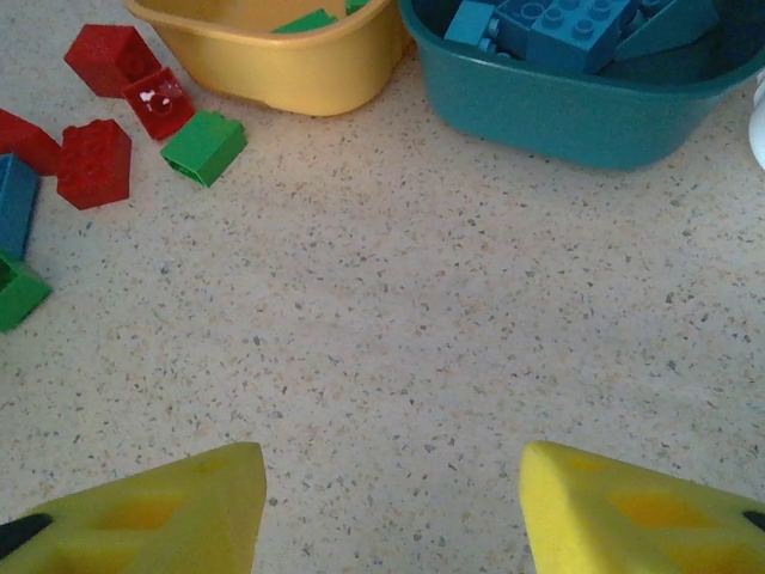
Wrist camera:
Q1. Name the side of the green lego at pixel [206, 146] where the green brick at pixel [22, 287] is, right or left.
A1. left

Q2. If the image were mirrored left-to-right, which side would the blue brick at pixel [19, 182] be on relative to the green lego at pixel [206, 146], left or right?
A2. right

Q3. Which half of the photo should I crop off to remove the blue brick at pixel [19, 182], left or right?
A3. left

